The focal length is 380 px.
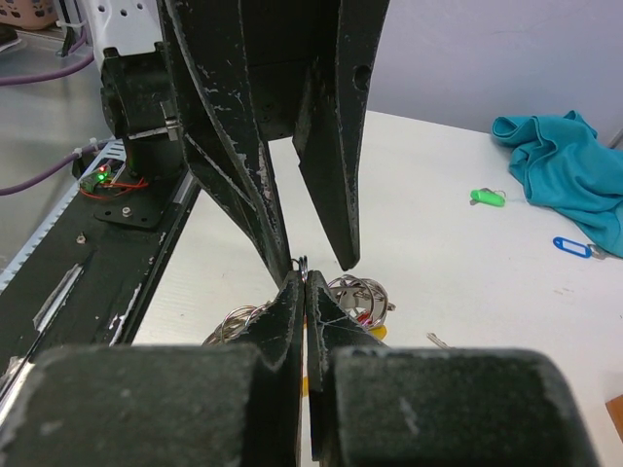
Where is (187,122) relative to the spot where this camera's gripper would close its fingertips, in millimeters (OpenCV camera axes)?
(-48, -62, 3)

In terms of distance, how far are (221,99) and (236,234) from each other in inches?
12.54

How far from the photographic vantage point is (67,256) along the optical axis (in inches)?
14.79

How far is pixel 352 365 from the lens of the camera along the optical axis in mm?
34

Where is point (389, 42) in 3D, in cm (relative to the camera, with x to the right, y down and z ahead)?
(12.9, -31.6, 62.1)

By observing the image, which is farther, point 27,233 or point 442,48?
point 442,48

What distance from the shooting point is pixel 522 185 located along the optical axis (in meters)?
0.571

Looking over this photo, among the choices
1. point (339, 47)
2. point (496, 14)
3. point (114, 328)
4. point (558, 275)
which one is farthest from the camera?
point (496, 14)

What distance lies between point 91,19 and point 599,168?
64.9cm

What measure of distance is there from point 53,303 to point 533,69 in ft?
2.479

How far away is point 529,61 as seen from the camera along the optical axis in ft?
2.046

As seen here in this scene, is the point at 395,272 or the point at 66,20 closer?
the point at 395,272

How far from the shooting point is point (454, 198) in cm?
52.6

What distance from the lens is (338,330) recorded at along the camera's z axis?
87 millimetres

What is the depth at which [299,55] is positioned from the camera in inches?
5.74

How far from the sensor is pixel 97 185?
441 mm

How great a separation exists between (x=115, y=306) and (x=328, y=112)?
302 mm

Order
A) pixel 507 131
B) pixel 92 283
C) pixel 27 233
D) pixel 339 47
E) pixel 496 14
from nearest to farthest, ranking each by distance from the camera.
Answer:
pixel 339 47 < pixel 92 283 < pixel 27 233 < pixel 496 14 < pixel 507 131

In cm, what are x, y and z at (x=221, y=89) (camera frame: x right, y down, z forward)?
(-2.8, -4.6, 12.0)

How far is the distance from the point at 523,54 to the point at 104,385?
29.75 inches

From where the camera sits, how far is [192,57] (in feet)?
0.366

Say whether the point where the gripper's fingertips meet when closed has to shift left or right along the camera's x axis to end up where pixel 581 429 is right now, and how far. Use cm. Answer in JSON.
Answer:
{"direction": "right", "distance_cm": 2.3}

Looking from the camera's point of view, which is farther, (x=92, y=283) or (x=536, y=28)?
(x=536, y=28)

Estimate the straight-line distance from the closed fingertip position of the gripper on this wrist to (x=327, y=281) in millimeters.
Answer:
264

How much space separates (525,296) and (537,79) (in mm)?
424

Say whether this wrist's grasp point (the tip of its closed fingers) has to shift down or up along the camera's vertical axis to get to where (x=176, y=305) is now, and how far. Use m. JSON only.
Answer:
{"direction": "down", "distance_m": 0.051}

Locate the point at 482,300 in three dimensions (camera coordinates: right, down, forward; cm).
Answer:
(18.9, 7.2, 41.8)
